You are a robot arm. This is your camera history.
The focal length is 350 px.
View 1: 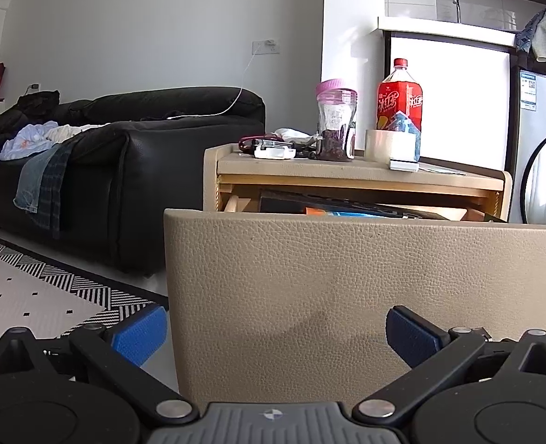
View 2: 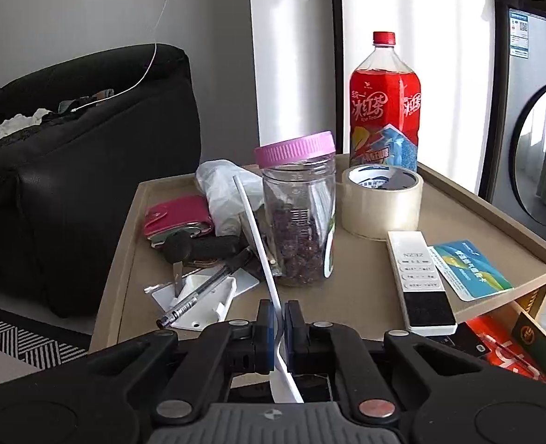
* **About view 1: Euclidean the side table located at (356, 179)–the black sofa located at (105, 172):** 0.842 meters
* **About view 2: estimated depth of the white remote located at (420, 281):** 0.267 meters
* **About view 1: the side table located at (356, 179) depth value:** 0.453 meters
